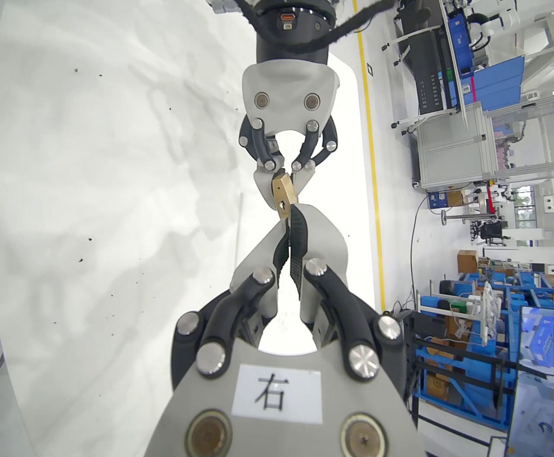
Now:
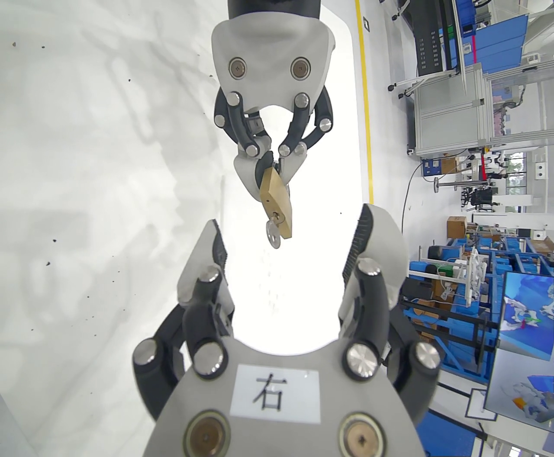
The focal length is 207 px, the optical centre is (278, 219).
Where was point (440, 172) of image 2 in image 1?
[447, 205]
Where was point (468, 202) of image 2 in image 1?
[478, 236]
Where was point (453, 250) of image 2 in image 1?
[466, 285]
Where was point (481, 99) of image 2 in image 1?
[483, 135]
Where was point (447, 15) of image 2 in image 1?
[445, 60]
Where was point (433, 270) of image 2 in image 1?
[446, 306]
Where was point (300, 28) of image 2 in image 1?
[313, 72]
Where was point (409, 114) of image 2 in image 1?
[412, 150]
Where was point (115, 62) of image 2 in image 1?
[157, 94]
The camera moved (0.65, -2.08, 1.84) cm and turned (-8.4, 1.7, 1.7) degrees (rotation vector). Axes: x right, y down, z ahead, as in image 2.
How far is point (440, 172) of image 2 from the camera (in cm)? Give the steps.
Match in image 1: (447, 205)
Lens distortion: small
Corrected for the turn = (447, 205) rotated by (8.4, -1.7, -1.7) degrees = (440, 170)
Shift in y = 170 - 172 = -2 px, too small to triangulate
Depth ≈ 289.1 cm
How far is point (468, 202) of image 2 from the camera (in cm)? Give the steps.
Match in image 1: (478, 236)
Lens distortion: too large to triangulate
Depth ≈ 544.1 cm
